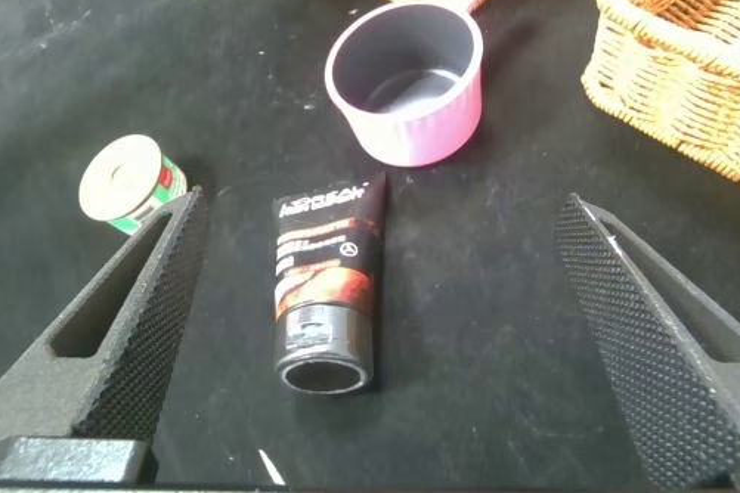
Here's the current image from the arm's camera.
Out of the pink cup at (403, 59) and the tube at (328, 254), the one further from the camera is the pink cup.
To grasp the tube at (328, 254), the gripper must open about 5 cm.
